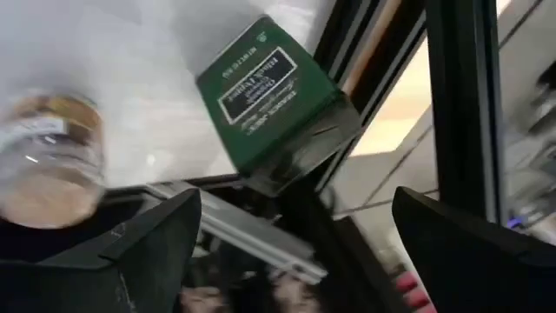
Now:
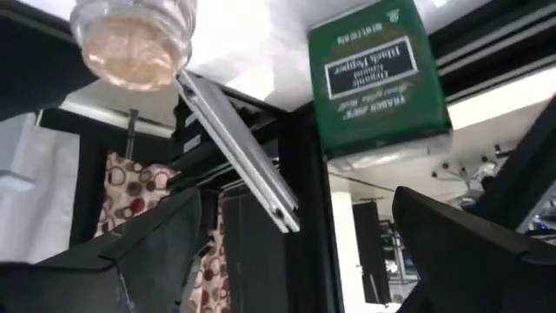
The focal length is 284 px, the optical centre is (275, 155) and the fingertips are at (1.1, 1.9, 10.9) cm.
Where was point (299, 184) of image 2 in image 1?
[304, 229]
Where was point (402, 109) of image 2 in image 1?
[296, 101]
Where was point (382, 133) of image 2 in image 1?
[286, 129]
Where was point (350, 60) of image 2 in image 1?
[238, 85]
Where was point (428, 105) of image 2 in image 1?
[317, 86]
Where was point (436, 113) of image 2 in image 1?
[326, 88]
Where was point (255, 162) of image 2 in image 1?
[251, 230]
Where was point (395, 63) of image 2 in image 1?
[277, 69]
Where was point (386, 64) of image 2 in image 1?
[270, 74]
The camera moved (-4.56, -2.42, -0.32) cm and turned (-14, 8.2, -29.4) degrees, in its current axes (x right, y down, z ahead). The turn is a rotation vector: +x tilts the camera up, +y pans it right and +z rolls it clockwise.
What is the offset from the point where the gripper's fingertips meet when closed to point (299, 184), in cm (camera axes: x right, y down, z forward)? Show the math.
Same point in image 1: (304, 229)
Lens distortion: small
Corrected for the turn = (304, 229) rotated by (14, -8.2, 29.4) degrees = (243, 155)
Shift in x = 243 - 299 = -56 px
Pixels from centre = 243 - 275 = -32 px
Depth = (focal length × move right - pixels from centre × move ahead) / shift = (284 × (-4.56) - (-32) × (-0.32)) / (-56) = (-1295.04 - 10.24) / (-56) = -1305.28 / (-56) = 23.3 cm
Right of the camera = (x - centre x) × depth / focal length = (299 - 275) × 23.3 / 284 = 2.0 cm
Down from the camera = (y - centre y) × depth / focal length = (184 - 155) × 23.3 / 284 = 2.4 cm
From the fingertips = (right, down, depth) - fingertips = (2.0, 2.4, 23.3) - (1.1, 1.9, 10.9) = (0.9, 0.5, 12.4) cm
Would the fingertips close on that exact spot? no
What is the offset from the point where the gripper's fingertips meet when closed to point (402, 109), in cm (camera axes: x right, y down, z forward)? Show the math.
Same point in image 1: (296, 101)
Lens distortion: small
Corrected for the turn = (296, 101) rotated by (14, -8.2, 29.4) degrees = (301, 36)
Shift in x = 301 - 402 = -101 px
Pixels from centre = 301 - 275 = 26 px
Depth = (focal length × move right - pixels from centre × move ahead) / shift = (284 × (-4.56) - 26 × (-0.32)) / (-101) = (-1295.04 - (-8.32)) / (-101) = -1286.72 / (-101) = 12.7 cm
Right of the camera = (x - centre x) × depth / focal length = (402 - 275) × 12.7 / 284 = 5.7 cm
Down from the camera = (y - centre y) × depth / focal length = (109 - 155) × 12.7 / 284 = -2.1 cm
From the fingertips = (right, down, depth) - fingertips = (5.7, -2.1, 12.7) - (1.1, 1.9, 10.9) = (4.6, -4.0, 1.8) cm
Would the fingertips close on that exact spot? no
